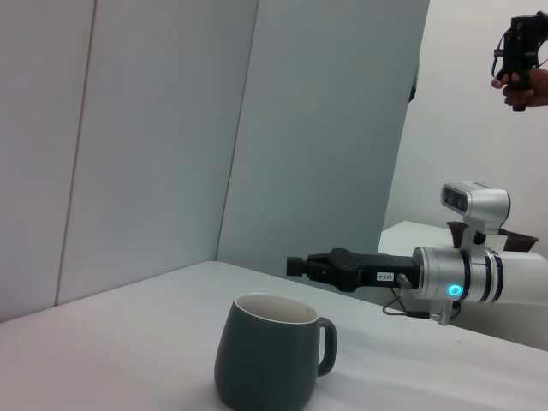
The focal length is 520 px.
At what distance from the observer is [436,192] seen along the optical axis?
2.38m

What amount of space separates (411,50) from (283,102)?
0.29 m

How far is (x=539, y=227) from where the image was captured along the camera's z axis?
2217 mm

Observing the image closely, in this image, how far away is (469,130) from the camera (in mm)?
2308

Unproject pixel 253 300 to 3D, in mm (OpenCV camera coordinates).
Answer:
(-14, 92, 514)

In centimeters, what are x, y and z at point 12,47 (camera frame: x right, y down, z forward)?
(-24.0, -15.1, 49.4)

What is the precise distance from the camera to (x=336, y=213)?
1.07m

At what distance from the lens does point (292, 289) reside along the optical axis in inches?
34.18

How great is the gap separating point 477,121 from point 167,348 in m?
2.08

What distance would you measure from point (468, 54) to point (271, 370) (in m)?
2.18

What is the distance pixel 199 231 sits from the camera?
0.90m

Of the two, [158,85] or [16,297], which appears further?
[158,85]

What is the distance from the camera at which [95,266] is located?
67.0 cm

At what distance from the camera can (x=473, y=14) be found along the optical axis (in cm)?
226.8

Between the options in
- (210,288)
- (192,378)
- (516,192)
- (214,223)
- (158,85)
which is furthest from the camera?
(516,192)

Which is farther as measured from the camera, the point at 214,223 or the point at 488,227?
the point at 214,223

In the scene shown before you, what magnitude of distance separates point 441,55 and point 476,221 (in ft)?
6.40
